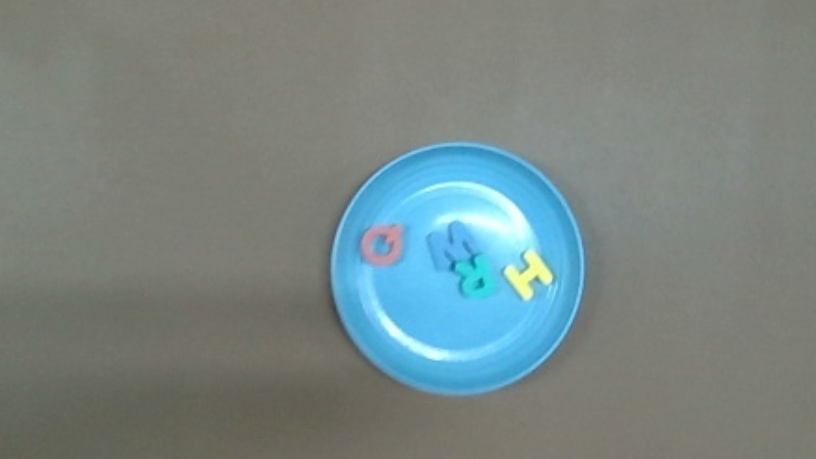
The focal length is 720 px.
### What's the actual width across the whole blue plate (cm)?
20.0cm

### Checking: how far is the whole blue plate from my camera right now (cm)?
58.2cm

